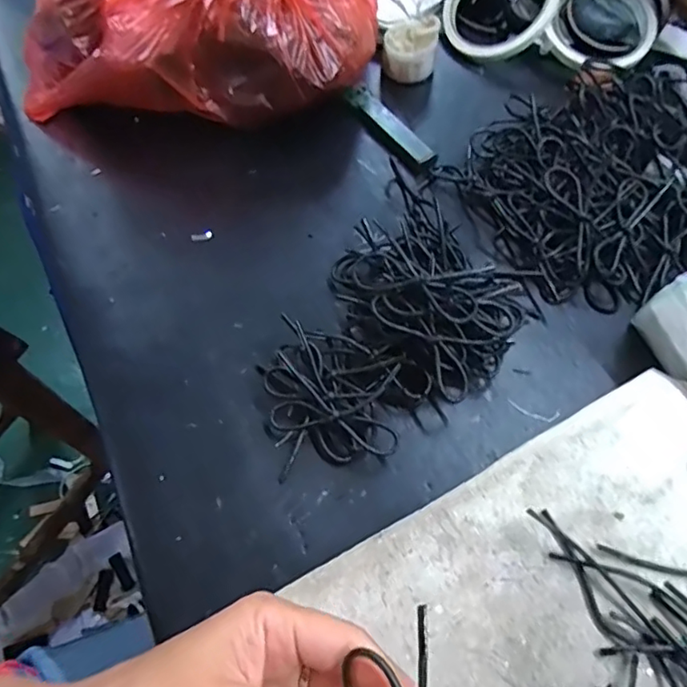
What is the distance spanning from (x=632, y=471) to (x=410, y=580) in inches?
5.00

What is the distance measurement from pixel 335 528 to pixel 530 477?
10.4 centimetres

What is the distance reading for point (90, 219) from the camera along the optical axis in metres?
0.395

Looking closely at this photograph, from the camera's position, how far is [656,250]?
378 mm

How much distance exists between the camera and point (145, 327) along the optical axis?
1.167 feet

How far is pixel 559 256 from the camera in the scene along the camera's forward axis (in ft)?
1.219

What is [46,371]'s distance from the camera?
3.647 ft

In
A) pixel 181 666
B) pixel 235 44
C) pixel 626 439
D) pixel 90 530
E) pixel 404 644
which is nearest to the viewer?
pixel 181 666

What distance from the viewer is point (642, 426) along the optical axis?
0.303 metres

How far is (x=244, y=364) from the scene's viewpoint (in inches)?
13.60

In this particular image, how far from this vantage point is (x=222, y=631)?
19.9cm

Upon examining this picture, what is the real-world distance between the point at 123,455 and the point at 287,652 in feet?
0.528

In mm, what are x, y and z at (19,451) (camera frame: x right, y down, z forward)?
(-617, 207, 1074)

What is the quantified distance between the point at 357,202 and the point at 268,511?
0.225m

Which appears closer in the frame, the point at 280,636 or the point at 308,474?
the point at 280,636

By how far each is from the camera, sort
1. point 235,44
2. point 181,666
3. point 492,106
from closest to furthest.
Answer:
1. point 181,666
2. point 235,44
3. point 492,106

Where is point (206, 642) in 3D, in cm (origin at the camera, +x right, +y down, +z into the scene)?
(-4.7, 10.3, 19.5)

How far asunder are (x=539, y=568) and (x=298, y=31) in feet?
1.162

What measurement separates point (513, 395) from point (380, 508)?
4.13 inches

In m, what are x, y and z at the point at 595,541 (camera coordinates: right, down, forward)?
(0.121, 0.095, 0.275)

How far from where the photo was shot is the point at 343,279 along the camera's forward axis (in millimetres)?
373

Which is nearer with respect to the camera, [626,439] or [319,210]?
[626,439]
